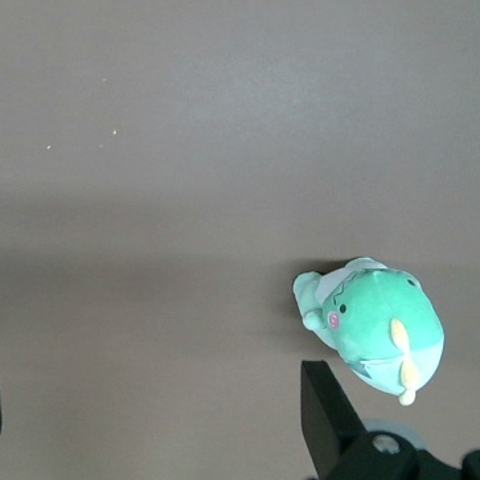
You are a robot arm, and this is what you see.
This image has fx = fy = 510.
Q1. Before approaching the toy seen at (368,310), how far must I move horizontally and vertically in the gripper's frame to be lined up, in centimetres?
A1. It's 18cm right and 8cm down.

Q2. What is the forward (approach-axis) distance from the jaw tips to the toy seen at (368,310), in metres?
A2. That'd be 0.28m.

